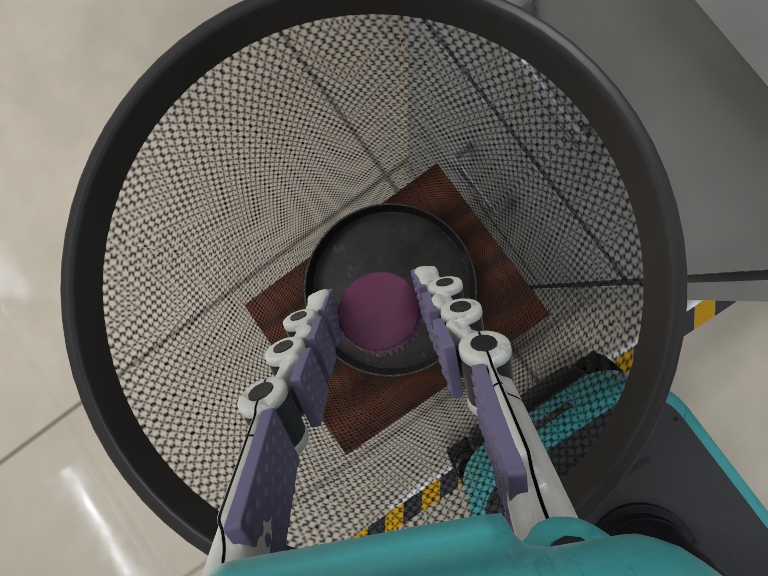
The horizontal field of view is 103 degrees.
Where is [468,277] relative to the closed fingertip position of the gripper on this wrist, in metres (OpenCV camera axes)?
(0.114, -0.026, 0.253)

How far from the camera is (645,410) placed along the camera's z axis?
0.116 meters

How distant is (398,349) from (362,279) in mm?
43

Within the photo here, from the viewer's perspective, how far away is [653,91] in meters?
0.194

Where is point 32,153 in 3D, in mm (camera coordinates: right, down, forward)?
(-1090, -417, 952)

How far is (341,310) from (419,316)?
4.1 cm

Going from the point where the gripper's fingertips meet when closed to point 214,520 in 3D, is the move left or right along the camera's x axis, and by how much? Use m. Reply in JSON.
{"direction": "left", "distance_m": 0.072}

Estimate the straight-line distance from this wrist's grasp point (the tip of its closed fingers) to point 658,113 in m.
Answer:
0.226

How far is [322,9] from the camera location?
137 mm

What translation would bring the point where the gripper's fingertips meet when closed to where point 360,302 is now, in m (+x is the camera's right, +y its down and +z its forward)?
(-0.009, -0.005, 0.015)

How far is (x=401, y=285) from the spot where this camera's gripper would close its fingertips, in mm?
24

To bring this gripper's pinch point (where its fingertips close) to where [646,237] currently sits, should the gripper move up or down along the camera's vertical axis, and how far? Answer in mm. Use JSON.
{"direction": "up", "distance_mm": 33}

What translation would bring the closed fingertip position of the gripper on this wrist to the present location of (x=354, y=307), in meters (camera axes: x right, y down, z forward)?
(-0.012, -0.002, 0.014)

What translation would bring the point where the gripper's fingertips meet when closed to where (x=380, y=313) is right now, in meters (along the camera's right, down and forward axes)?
(0.002, 0.001, 0.011)

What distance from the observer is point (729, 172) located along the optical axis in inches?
7.29

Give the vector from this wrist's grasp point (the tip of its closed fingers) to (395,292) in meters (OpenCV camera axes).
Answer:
(0.010, -0.010, 0.014)

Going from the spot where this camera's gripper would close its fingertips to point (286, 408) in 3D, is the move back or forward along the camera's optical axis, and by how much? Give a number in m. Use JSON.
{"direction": "back", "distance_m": 0.055}

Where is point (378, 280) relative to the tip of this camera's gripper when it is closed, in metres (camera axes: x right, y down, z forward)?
(0.001, -0.017, 0.018)

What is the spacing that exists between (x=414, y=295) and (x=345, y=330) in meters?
0.040

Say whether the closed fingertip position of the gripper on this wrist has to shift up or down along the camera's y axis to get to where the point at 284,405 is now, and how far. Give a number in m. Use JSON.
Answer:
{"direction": "down", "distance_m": 0.023}
